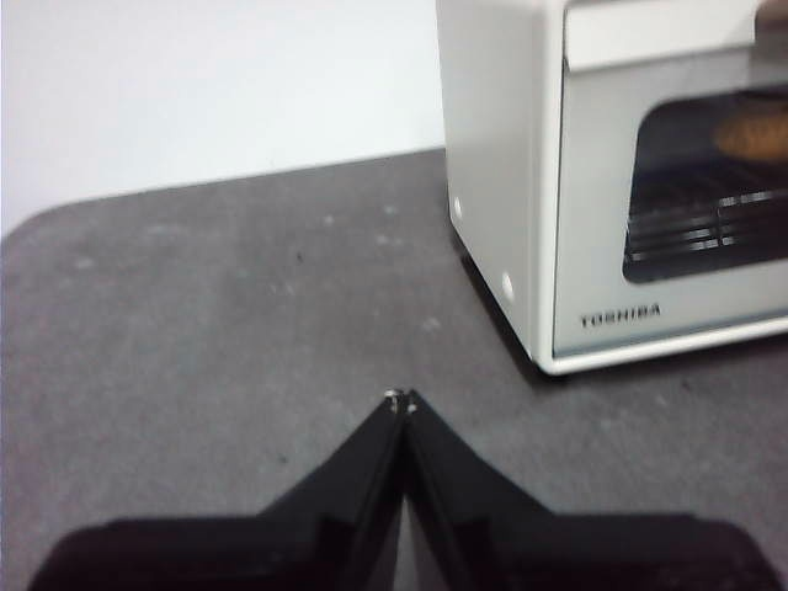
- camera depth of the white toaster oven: 23 centimeters
